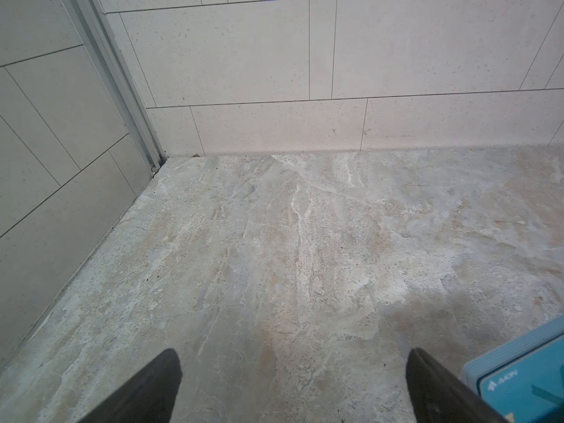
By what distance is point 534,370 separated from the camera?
11.2 cm

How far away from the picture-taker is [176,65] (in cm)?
40.5

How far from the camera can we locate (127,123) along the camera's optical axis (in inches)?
17.29

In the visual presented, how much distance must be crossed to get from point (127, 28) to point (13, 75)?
0.534ft

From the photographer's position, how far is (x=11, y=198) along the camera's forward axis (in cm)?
27.8

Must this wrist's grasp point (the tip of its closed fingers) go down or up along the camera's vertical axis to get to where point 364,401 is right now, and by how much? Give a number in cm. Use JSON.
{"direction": "down", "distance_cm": 7.3}

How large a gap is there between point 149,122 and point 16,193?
0.756ft

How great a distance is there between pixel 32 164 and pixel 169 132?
213 mm

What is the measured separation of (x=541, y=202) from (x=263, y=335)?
38.0 cm

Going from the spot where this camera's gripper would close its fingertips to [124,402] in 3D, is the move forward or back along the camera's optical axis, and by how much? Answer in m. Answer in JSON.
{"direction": "back", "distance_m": 0.025}

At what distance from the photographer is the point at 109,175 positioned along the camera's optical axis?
40.6cm

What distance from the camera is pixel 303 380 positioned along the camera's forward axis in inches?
6.92

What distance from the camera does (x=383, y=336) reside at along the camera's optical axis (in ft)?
0.632

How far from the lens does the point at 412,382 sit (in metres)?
0.083

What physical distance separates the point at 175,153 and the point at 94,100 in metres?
0.144

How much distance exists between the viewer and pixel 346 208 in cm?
31.4

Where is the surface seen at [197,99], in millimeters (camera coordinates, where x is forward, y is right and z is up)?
(434, -148, 183)

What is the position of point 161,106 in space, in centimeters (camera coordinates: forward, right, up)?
(44.8, -21.7, 17.6)

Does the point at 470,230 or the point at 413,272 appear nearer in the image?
the point at 413,272

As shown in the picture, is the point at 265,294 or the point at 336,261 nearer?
the point at 265,294

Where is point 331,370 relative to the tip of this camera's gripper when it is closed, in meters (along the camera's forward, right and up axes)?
(0.087, 0.036, -0.061)

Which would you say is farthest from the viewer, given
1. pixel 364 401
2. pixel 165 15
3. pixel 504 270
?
pixel 165 15

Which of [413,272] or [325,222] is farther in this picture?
[325,222]

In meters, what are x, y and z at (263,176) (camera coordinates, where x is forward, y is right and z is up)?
(0.388, -0.030, 0.051)

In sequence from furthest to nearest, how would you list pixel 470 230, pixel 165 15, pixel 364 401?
pixel 165 15 → pixel 470 230 → pixel 364 401

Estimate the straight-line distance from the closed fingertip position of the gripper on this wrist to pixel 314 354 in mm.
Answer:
114

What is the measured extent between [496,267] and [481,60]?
1.006 ft
